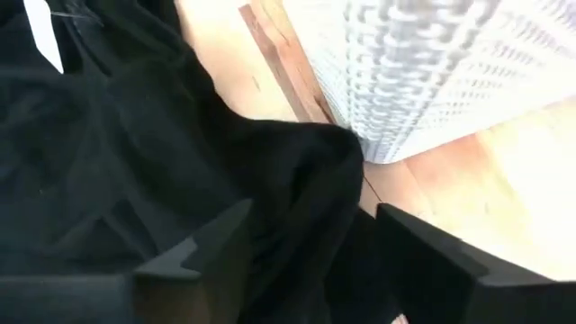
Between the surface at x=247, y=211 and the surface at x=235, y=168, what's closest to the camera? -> surface at x=247, y=211
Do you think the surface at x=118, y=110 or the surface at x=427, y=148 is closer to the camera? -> surface at x=427, y=148
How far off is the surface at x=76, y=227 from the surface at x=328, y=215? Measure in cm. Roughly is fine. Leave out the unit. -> 16
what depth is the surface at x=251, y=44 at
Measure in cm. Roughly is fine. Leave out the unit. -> 22
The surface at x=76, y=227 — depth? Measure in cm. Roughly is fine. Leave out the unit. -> 18
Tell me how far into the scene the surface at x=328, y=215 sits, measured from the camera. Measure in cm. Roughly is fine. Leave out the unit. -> 16
